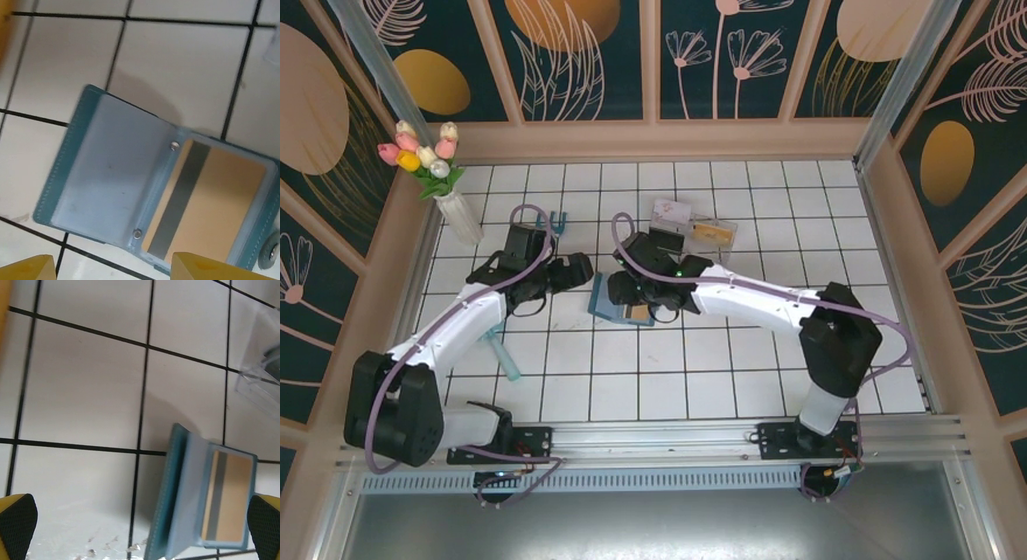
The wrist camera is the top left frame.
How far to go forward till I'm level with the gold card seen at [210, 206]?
84 mm.
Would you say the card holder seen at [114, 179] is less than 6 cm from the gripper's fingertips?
No.
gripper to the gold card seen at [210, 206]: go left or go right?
Right.
